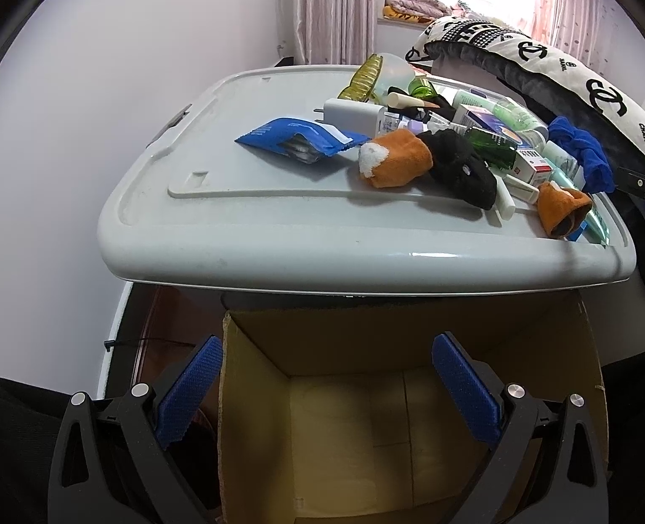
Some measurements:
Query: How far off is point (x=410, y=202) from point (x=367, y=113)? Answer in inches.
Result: 3.6 in
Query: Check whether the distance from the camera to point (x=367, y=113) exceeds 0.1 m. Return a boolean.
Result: true
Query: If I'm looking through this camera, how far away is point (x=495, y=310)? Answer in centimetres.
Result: 20.6 cm
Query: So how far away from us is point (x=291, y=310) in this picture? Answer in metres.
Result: 0.181 m
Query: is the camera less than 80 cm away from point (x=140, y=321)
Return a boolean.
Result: true
